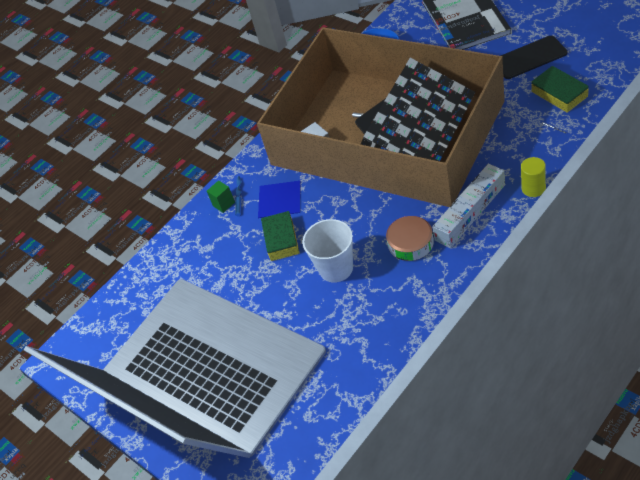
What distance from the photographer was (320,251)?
1712 mm

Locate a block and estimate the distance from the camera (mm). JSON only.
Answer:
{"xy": [220, 196], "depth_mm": 1829}

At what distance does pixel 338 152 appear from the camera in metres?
1.779

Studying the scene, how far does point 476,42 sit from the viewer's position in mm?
2023

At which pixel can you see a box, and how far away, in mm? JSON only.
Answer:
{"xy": [469, 205], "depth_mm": 1695}

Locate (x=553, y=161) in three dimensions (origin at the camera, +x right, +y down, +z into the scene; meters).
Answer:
(0.449, -0.151, 1.778)

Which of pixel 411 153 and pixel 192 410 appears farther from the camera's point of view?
pixel 411 153

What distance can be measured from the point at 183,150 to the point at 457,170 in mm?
1644

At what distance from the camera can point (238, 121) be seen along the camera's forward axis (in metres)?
3.231

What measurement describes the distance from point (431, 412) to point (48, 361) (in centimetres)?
60.2

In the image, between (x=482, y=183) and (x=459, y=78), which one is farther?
(x=459, y=78)

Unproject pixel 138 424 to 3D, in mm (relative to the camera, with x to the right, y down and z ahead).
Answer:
(-312, 317, 1589)

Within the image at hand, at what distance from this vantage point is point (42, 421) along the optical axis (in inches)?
102.62

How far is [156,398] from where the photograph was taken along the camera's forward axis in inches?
63.00

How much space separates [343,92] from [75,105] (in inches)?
68.97

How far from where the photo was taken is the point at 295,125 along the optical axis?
1965 millimetres

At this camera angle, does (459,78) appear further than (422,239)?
Yes

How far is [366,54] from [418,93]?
0.208 m

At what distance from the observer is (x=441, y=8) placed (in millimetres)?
2107
